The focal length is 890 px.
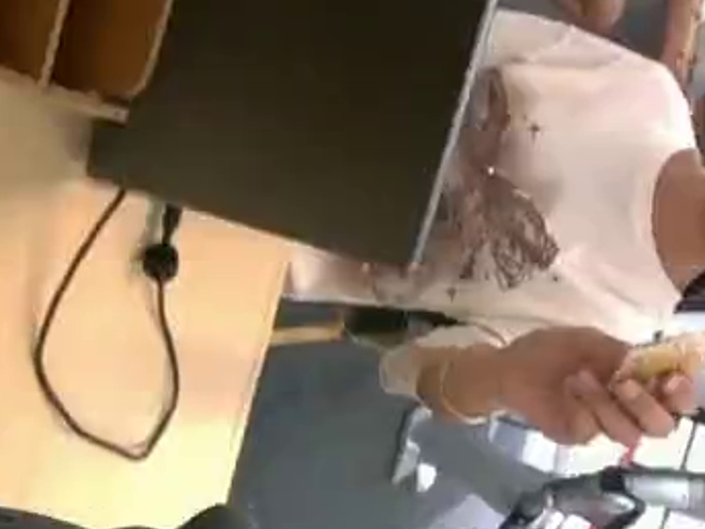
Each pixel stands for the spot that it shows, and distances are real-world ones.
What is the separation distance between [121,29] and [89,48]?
0.015 m

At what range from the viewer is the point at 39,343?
50.8 centimetres

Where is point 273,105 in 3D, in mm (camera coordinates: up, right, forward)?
(69, -34, 399)

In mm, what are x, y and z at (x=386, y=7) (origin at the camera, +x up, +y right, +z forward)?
(99, 13, 357)

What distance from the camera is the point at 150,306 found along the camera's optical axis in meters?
0.598

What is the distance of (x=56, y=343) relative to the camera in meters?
0.521

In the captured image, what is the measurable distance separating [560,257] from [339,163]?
66.8 centimetres

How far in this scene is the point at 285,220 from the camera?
0.385 meters

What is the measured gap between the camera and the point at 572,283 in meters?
0.993

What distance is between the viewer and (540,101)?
3.254 feet

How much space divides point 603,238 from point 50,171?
658mm

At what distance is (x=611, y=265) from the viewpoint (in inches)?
38.69

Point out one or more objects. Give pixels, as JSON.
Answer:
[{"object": "card", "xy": [665, 359]}]

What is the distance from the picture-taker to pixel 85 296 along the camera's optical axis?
0.535 meters
